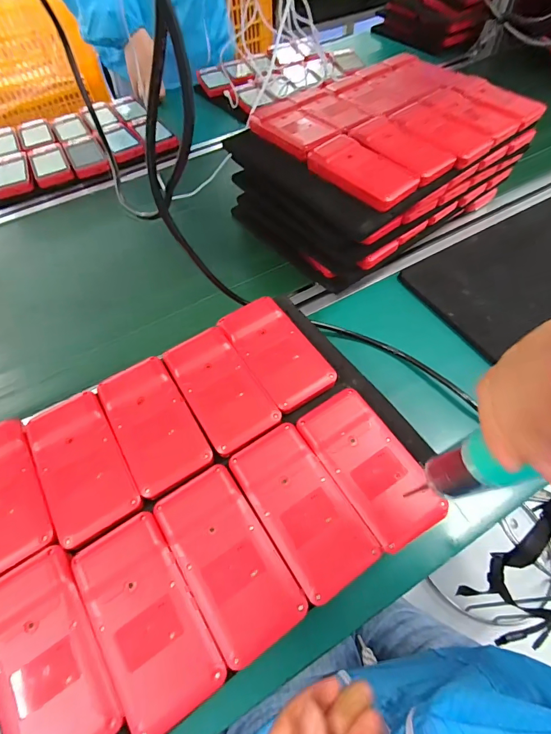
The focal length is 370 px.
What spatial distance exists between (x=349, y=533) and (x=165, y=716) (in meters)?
0.158

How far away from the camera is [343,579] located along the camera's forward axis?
258mm

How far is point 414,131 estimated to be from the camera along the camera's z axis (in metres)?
0.456

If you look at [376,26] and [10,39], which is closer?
[376,26]

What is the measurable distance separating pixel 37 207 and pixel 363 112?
0.590m

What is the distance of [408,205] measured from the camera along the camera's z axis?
0.421 meters

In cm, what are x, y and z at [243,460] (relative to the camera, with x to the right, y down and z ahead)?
(-2.6, 7.4, 29.5)

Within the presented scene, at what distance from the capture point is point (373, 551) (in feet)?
0.873

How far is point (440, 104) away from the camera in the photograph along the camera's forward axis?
1.558 ft

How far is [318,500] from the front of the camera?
0.280 meters

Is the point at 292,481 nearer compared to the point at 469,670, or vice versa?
the point at 292,481

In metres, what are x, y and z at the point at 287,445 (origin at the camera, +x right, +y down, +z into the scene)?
(0.010, 0.063, 0.301)

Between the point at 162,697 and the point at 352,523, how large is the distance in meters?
0.160

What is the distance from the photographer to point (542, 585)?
2.661ft

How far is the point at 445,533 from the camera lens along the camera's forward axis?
340mm

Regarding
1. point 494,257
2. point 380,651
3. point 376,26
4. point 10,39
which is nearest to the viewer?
point 380,651

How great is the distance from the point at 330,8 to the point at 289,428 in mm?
2005

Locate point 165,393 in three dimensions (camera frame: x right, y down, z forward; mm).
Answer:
(-99, 23, 334)

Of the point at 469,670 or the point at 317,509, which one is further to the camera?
the point at 469,670

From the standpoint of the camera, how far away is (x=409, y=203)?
423mm

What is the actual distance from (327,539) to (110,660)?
0.159m

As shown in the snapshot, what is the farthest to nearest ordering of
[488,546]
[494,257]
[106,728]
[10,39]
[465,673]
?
1. [10,39]
2. [488,546]
3. [494,257]
4. [465,673]
5. [106,728]

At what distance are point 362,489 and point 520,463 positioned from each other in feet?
0.504
